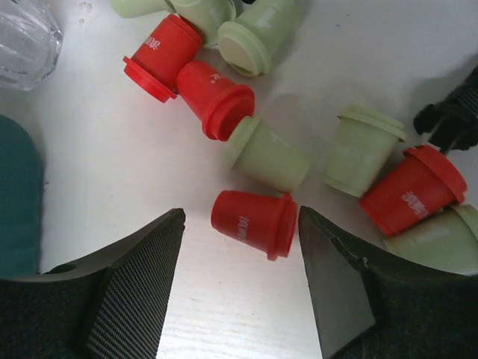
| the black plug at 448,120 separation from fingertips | 4.7 inches |
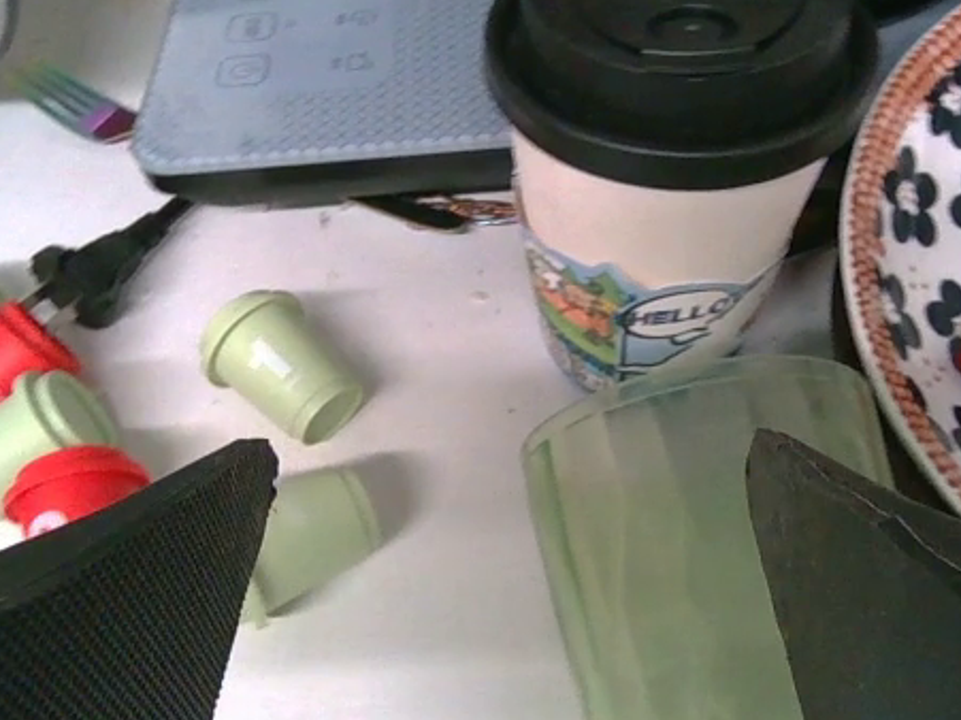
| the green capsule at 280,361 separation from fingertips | 4.4 inches |
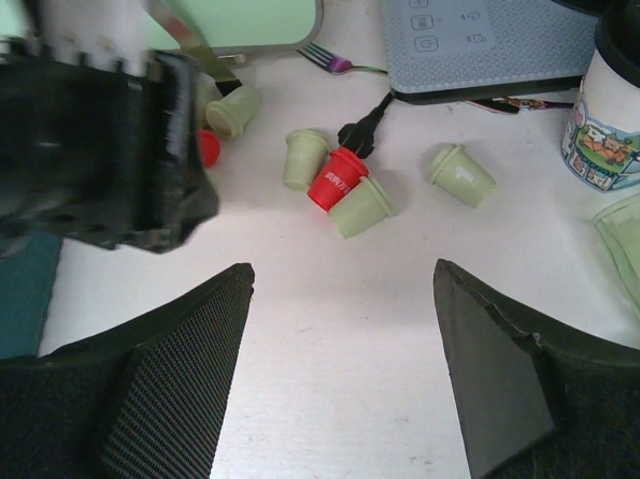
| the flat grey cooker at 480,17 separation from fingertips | 11.0 inches |
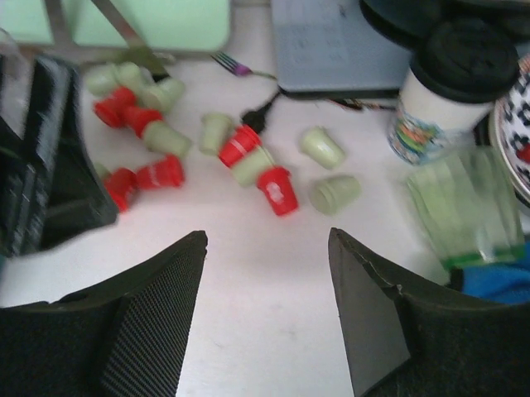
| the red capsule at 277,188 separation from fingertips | 6.6 inches |
